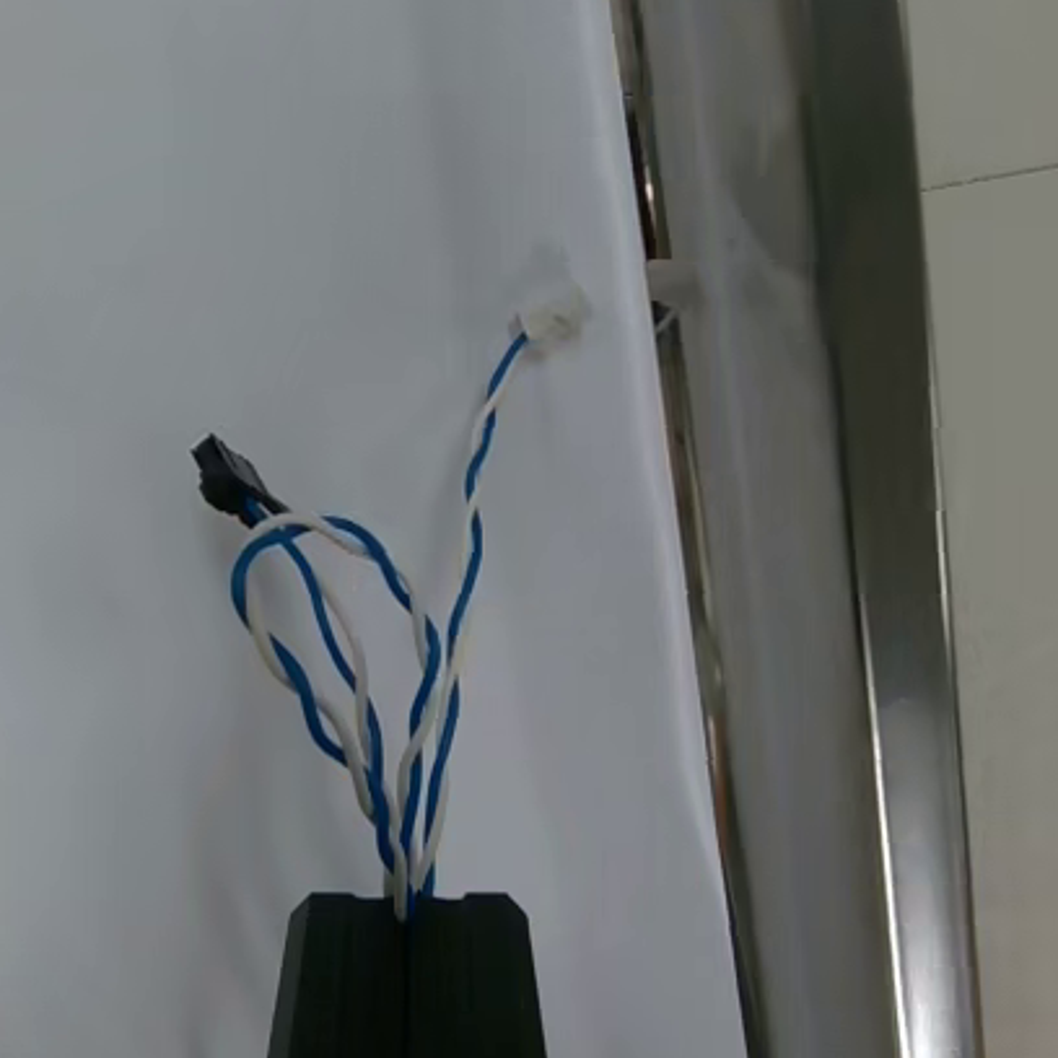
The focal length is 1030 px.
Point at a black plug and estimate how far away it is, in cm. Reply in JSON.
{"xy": [229, 483], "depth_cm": 13.4}
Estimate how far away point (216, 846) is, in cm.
14.6
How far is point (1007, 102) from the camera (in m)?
0.138
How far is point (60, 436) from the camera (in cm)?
13.5
